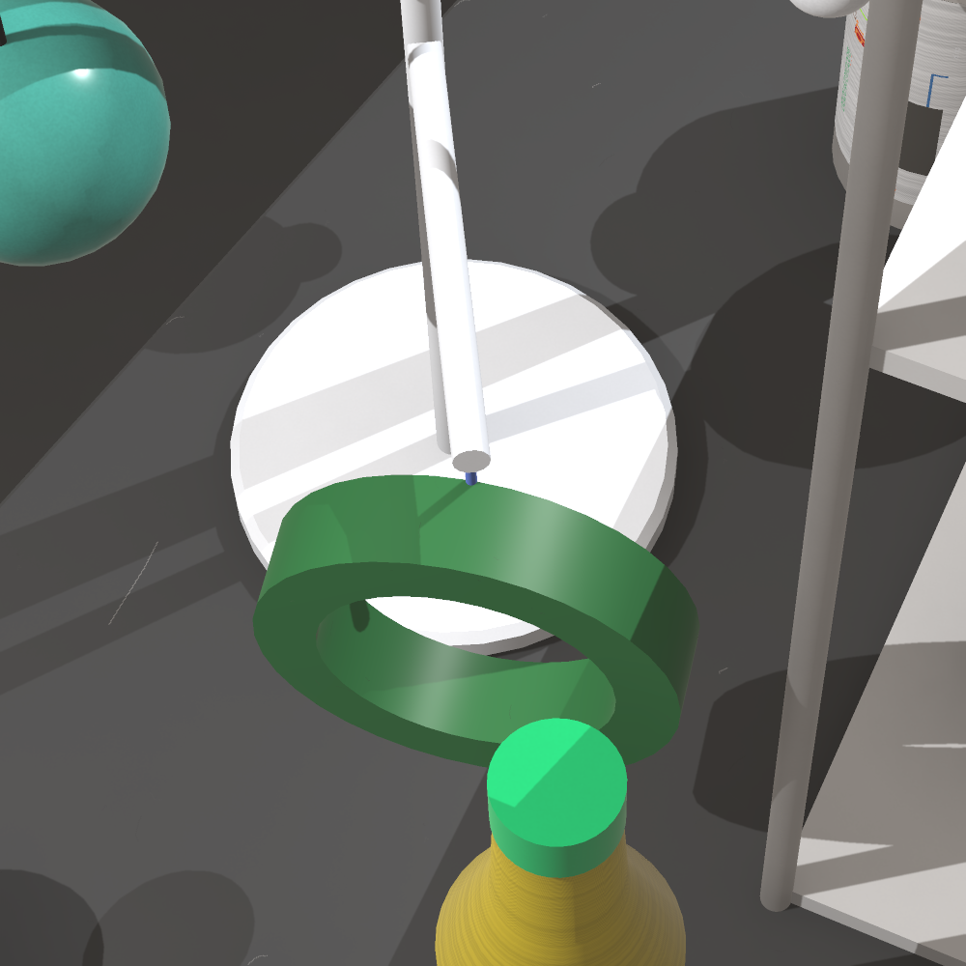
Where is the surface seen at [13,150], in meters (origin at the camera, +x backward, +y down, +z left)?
(-0.729, -0.076, 0.108)

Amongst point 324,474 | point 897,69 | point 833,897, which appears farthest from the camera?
point 324,474

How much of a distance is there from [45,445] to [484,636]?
101.2 cm

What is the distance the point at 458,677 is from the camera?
0.824 m

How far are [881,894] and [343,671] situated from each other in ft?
0.622

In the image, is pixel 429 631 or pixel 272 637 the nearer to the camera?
pixel 272 637

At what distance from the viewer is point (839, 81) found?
3.298ft

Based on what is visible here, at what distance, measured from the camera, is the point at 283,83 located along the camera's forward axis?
6.703ft

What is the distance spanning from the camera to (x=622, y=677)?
2.508 feet

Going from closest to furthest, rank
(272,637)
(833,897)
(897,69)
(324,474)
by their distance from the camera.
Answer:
(897,69)
(272,637)
(833,897)
(324,474)

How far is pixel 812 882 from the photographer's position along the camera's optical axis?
0.903 metres

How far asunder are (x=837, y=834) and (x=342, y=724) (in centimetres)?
14.9

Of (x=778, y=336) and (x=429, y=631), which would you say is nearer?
(x=429, y=631)

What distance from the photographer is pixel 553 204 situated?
3.383 ft

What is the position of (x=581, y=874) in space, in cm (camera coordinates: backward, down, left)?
(-68.8, 8.5, -2.1)

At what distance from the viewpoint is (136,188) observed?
75.0cm

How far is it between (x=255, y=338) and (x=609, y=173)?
0.129m

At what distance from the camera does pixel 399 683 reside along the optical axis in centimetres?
81.7

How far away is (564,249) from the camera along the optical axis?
1.022 metres

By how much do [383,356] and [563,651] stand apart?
112mm

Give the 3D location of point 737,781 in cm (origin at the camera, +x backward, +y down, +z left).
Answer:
(-92.8, 8.7, -7.4)

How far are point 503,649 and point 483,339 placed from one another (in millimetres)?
104
